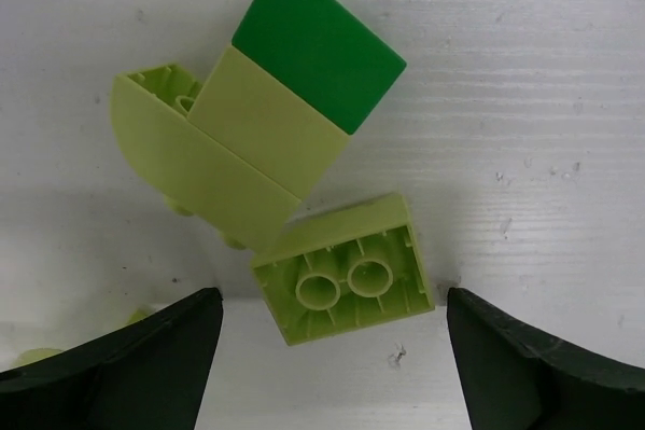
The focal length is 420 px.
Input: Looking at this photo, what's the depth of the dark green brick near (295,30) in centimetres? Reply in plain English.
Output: Maybe 8 centimeters.
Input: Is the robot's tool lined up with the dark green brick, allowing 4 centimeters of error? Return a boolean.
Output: False
